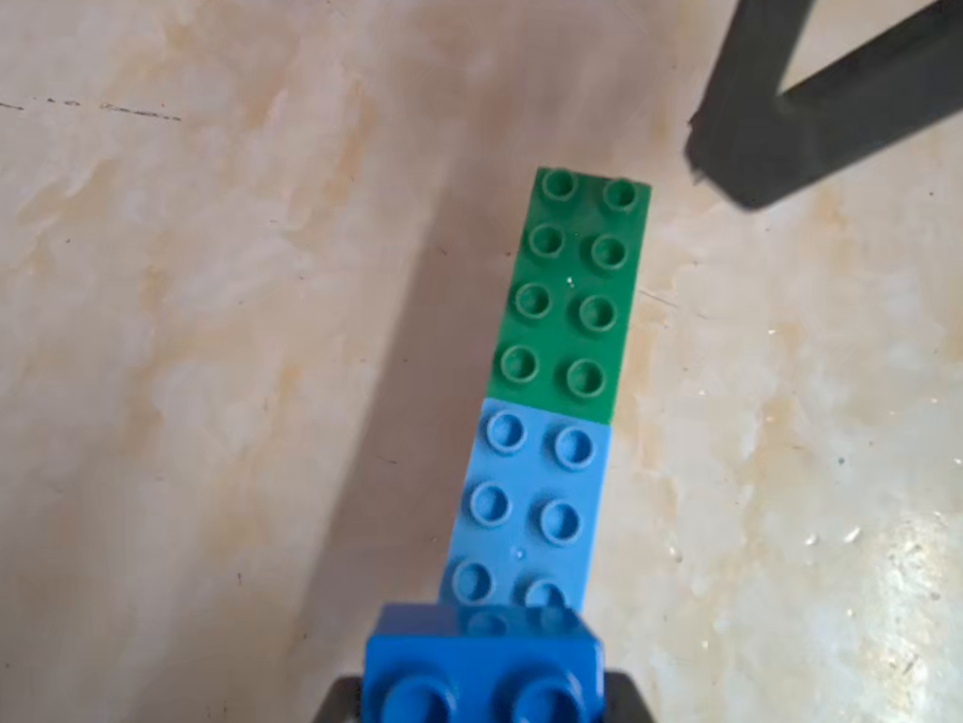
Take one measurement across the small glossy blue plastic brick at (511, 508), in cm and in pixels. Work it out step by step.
True span ~ 3.1 cm
Endpoints: (461, 498), (596, 525)
Apparent span = sqrt((596 - 461)**2 + (525 - 498)**2) = 138 px
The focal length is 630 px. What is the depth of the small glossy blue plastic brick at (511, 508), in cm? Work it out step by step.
Distance from the camera = focal length * true span / apparent span = 630 * 3.1 / 138 = 14.2 cm
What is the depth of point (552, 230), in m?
0.165
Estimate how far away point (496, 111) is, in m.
0.278
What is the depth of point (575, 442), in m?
0.148
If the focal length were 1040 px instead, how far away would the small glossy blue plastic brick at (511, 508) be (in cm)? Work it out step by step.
Distance from the camera = focal length * true span / apparent span = 1040 * 3.1 / 138 = 23.4 cm
